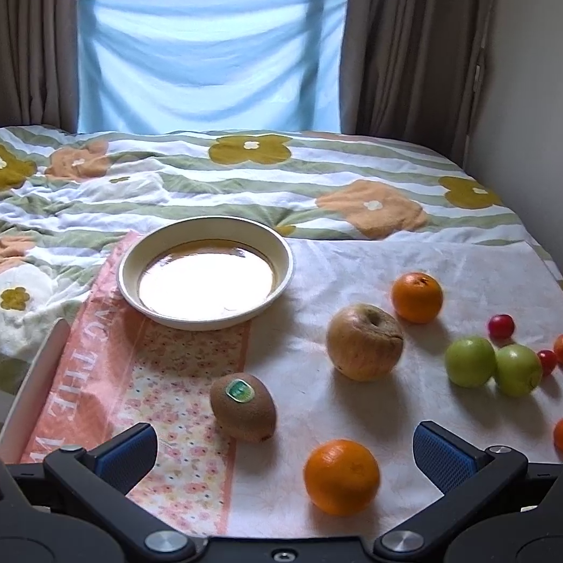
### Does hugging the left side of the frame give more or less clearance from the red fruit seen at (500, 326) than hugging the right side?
more

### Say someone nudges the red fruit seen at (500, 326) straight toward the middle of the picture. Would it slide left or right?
left

